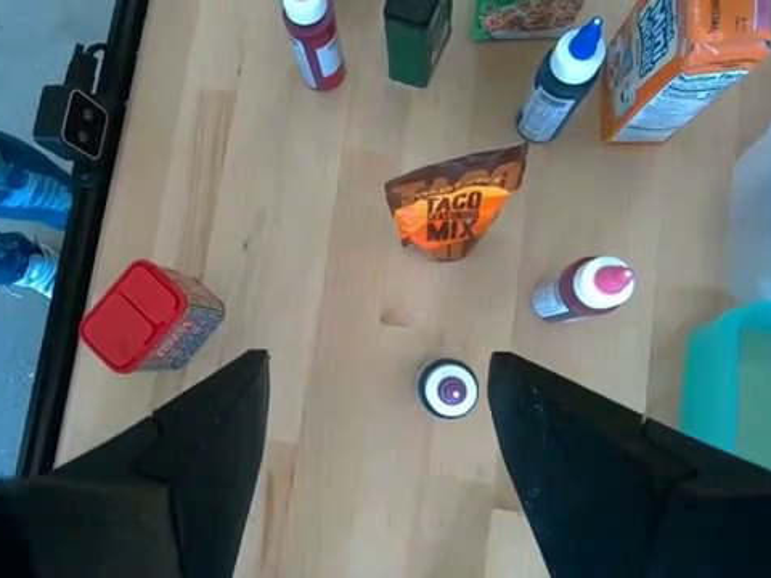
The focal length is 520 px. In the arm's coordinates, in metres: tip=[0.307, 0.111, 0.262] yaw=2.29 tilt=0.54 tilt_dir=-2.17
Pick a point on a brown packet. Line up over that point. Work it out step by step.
Brown packet: at (445, 198)
Going straight down, the gripper lands at: (405, 370)
Offset right in the image ~ 0.026 m
Offset up in the image ~ 0.101 m
Image right, in the arm's axes = (cos(yaw), sin(yaw)) = (cos(2.29), sin(2.29)) = (-0.659, 0.752)
Image up, in the arm's axes = (-sin(yaw), cos(yaw)) = (-0.752, -0.659)
Move = offset right * image right + offset up * image up = 0.026 * (-0.659, 0.752) + 0.101 * (-0.752, -0.659) = (-0.093, -0.047) m
Target = tip + move = (0.307, 0.111) + (-0.093, -0.047) = (0.214, 0.064) m
Distance to move = sqrt((-0.093)**2 + (-0.047)**2) = 0.104 m
Lined up before moving (within 0.02 m)? 0.104 >= 0.02, so no
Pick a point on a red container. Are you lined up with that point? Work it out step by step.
Red container: at (153, 318)
Going straight down, the gripper lands at: (405, 370)
Offset right in the image ~ -0.154 m
Offset up in the image ~ 0.031 m
Image right, in the arm's axes = (cos(yaw), sin(yaw)) = (cos(2.29), sin(2.29)) = (-0.659, 0.752)
Image up, in the arm's axes = (-sin(yaw), cos(yaw)) = (-0.752, -0.659)
Move = offset right * image right + offset up * image up = -0.154 * (-0.659, 0.752) + 0.031 * (-0.752, -0.659) = (0.078, -0.136) m
Target = tip + move = (0.307, 0.111) + (0.078, -0.136) = (0.385, -0.025) m
Distance to move = sqrt(0.078**2 + (-0.136)**2) = 0.157 m
Lined up (within 0.02 m)? 0.157 >= 0.02, so no
